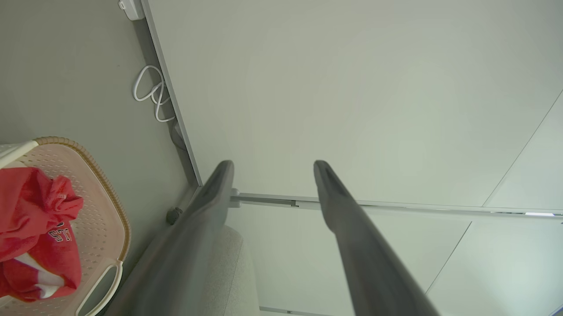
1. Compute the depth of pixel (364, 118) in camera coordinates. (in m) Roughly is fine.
0.70m
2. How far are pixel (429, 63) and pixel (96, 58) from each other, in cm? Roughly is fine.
88cm
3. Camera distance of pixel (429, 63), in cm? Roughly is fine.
58cm
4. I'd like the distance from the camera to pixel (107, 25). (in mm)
544mm
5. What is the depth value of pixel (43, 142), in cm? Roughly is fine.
28cm
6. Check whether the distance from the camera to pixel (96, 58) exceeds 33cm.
yep
